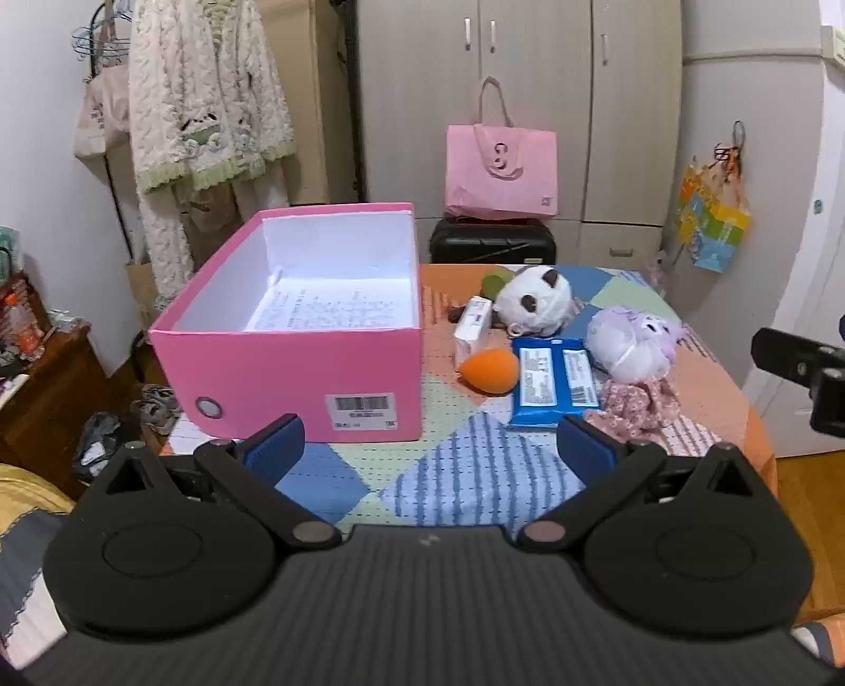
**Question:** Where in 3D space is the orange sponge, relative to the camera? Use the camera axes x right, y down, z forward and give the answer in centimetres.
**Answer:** 5.6, 3.9, 33.8

